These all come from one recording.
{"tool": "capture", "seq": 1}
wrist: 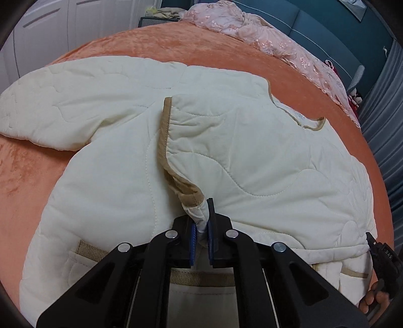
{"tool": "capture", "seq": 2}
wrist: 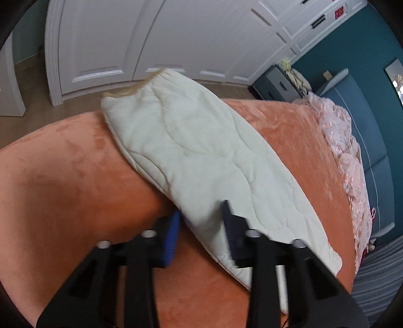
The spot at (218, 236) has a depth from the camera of 117 mm.
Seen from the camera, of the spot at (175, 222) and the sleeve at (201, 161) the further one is the sleeve at (201, 161).
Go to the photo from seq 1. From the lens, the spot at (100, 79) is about 148 mm away.
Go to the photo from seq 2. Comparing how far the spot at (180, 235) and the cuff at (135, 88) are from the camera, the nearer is the spot at (180, 235).
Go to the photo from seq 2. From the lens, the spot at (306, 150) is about 405 mm away.
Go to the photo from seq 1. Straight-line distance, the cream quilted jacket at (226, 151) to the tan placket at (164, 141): 51 mm.
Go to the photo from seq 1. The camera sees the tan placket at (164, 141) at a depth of 116 mm.
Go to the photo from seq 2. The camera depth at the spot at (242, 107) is 274 mm.
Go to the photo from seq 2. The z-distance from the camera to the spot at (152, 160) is 121 mm.
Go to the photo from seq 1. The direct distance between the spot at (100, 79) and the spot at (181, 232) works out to 202 mm.
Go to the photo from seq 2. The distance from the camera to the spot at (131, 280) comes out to 43 mm.
